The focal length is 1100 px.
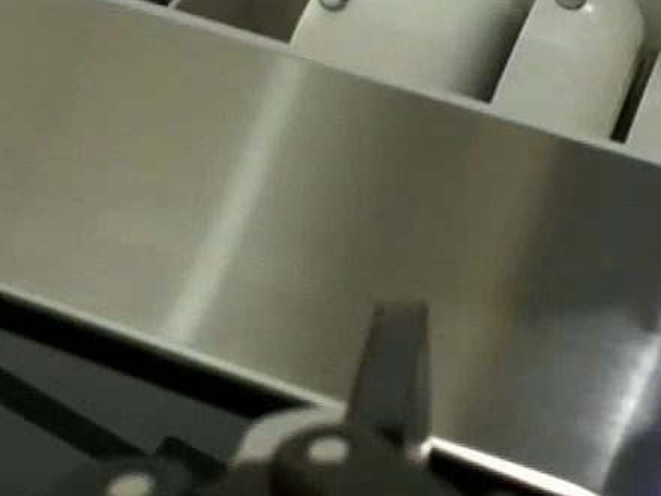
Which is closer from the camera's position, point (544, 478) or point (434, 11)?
point (544, 478)

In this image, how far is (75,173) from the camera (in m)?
0.231

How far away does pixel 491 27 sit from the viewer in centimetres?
79.3

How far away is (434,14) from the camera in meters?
0.786

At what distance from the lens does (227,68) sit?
23.7cm

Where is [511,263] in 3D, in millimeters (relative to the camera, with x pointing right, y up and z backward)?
(35, -3, -211)

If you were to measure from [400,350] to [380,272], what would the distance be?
0.243 ft

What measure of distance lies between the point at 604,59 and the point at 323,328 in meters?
0.589

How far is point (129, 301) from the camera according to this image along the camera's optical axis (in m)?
0.218

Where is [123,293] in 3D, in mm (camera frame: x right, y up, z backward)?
(-38, -9, -219)

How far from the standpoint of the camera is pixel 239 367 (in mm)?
211

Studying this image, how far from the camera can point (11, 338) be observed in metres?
0.235

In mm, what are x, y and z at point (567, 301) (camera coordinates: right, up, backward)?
(45, -10, -207)

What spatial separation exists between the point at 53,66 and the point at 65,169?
2.5cm

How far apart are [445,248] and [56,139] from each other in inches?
3.25

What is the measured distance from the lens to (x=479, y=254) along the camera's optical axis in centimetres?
21.3

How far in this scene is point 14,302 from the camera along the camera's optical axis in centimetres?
22.3

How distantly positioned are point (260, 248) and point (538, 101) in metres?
0.539

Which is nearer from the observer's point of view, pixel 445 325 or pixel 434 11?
pixel 445 325

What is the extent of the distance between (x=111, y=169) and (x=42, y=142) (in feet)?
0.052
